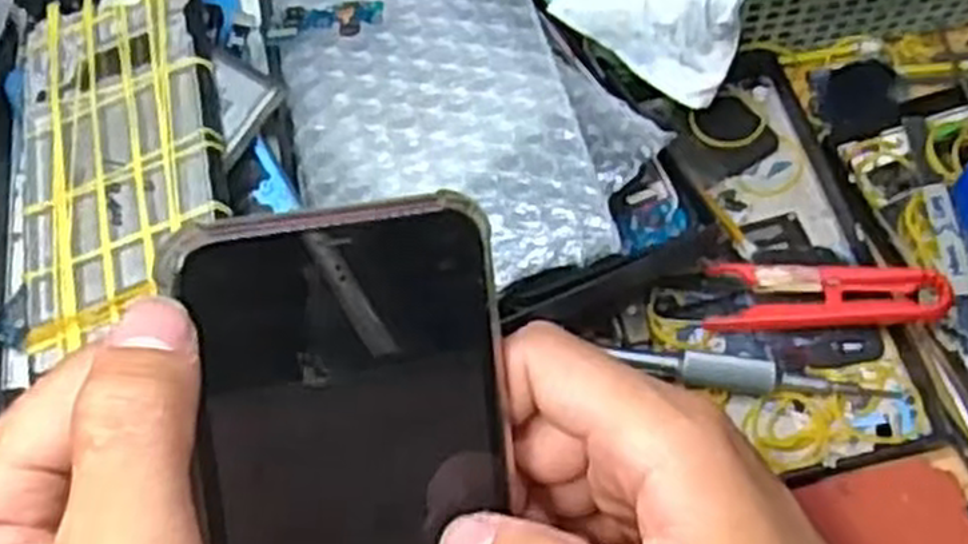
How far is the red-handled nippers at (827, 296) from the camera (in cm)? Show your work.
Edge pixels: (704, 277), (946, 277)
Real size ≈ 8.5 cm
Size in pixels = 946 - 704 = 242 px
Focal length ≈ 1050 px
Depth = focal length × real size / size in pixels = 1050 × 8.5 / 242 = 36.9 cm
